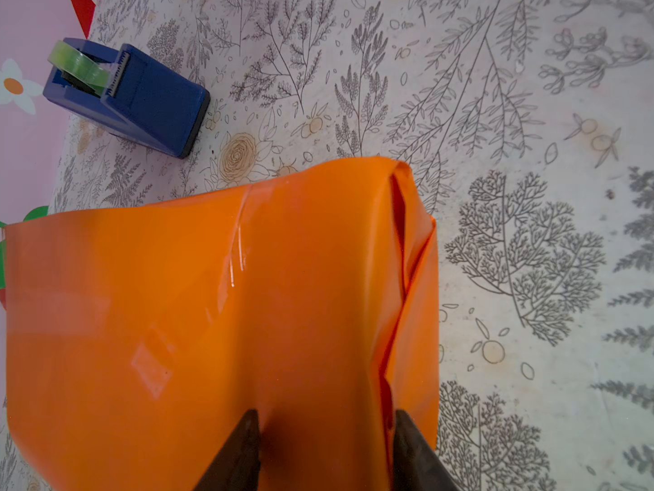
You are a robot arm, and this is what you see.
What's the depth to the orange paper at column 188, row 319?
(A) 74 mm (B) 113 mm (C) 48 mm (D) 31 mm

B

Which is farther from the spot the photo was taken from, the point at column 283, row 89 or the point at column 642, row 432?
(A) the point at column 283, row 89 (B) the point at column 642, row 432

A

Distance from the point at column 174, row 61 to the orange paper at column 188, row 319?
(A) 204 mm (B) 310 mm

B

